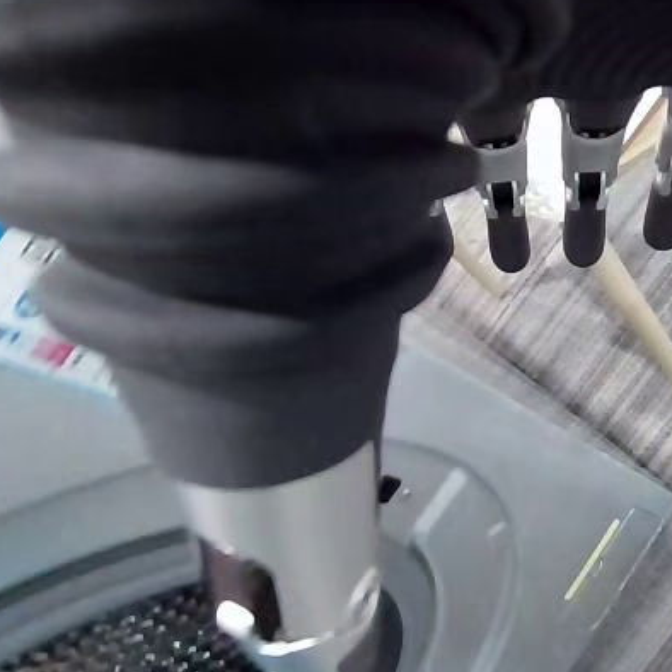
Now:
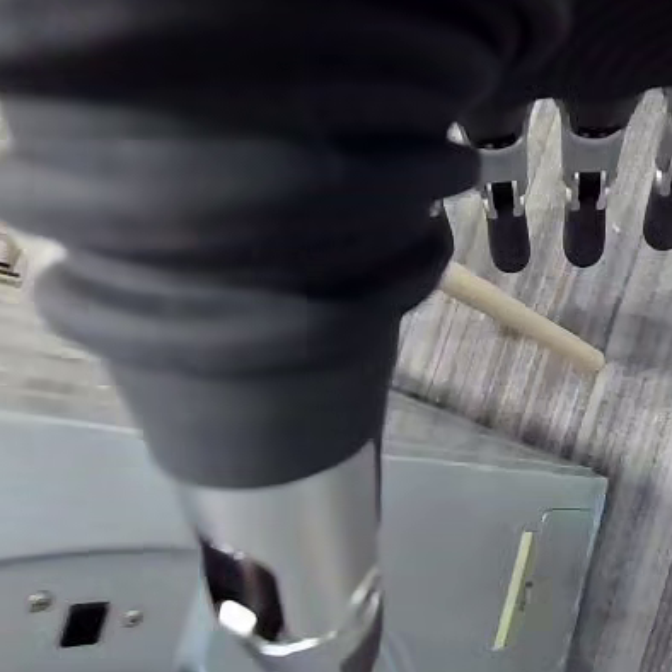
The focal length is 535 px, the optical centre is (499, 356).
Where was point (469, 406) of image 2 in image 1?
[563, 392]
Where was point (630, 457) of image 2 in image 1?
out of view
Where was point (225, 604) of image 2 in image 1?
on the gripper
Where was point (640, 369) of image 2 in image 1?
out of view
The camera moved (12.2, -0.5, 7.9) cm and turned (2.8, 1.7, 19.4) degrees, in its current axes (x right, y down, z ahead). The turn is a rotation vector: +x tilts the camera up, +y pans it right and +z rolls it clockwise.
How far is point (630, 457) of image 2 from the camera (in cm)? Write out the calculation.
In image 1: out of view, so can't triangulate
Estimated depth ≈ 52.3 cm
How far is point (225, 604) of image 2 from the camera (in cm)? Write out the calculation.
In image 1: it moves with the camera, so can't triangulate
Estimated depth ≈ 7.7 cm
